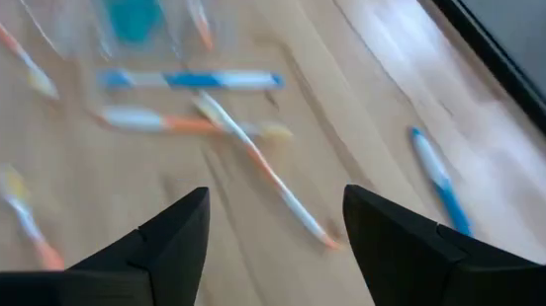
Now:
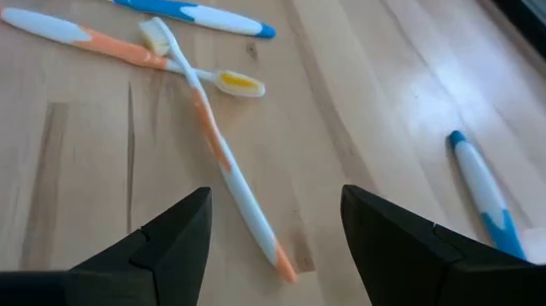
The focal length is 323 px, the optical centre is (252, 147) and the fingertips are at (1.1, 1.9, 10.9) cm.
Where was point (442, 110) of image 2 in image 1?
[402, 111]
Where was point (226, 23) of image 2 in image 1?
[249, 84]
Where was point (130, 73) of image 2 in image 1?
[199, 141]
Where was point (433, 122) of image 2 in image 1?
[398, 123]
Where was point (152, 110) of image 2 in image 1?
[223, 164]
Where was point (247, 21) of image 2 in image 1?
[262, 76]
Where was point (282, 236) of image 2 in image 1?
[321, 223]
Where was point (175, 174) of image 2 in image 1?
[254, 204]
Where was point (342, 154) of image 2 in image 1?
[344, 162]
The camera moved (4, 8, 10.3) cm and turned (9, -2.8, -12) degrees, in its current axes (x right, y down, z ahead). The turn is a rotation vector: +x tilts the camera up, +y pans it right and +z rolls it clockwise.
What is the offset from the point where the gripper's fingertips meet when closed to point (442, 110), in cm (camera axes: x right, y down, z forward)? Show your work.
Match in image 1: (402, 111)
Lens distortion: small
With the camera's turn undone = (402, 111) rotated by (-9, 2.8, 12) degrees = (421, 196)
Parallax in y = 196 − 110 = 86 px
Pixels from centre = 196 − 147 = 49 px
Depth = (focal length × move down − pixels from centre × move ahead) / parallax = (323 × 8 − 49 × 10.3) / 86 = (2584 − 504.7) / 86 = 2079.3 / 86 = 24.2 cm
Right of the camera ≈ 14.4 cm
Down from the camera ≈ -2.8 cm
Offset = (right, down, depth) − fingertips = (14.4, -2.8, 24.2) − (1.1, 1.9, 10.9) = (13.3, -4.7, 13.3) cm
Between the fingers? no
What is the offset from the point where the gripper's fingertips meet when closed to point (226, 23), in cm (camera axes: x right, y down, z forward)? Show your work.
Match in image 1: (249, 84)
Lens distortion: small
With the camera's turn undone = (249, 84) rotated by (-9, 2.8, 12) degrees = (272, 137)
Parallax in y = 137 − 23 = 114 px
Pixels from centre = 137 − 147 = -10 px
Depth = (focal length × move down − pixels from centre × move ahead) / parallax = (323 × 8 − (-10) × 10.3) / 114 = (2584 − (-103)) / 114 = 2687 / 114 = 23.6 cm
Right of the camera = (x − centre x) × depth / focal length = (226 − 252) × 23.6 / 323 = -1.9 cm
Down from the camera = (y − centre y) × depth / focal length = (23 − 147) × 23.6 / 323 = -9.1 cm
Offset = (right, down, depth) − fingertips = (-1.9, -9.1, 23.6) − (1.1, 1.9, 10.9) = (-3.0, -11.0, 12.7) cm
Between the fingers? no
